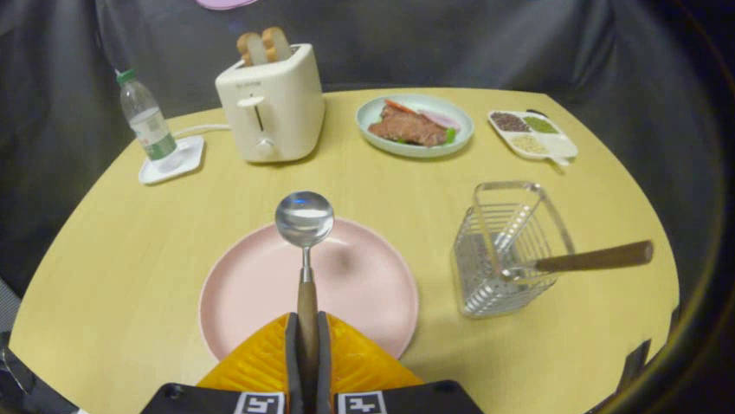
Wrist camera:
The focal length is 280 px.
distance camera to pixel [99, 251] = 11.5 inches
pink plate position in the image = [356, 289]
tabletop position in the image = [124, 264]
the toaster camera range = 13.8 inches
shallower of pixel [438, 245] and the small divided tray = pixel [438, 245]
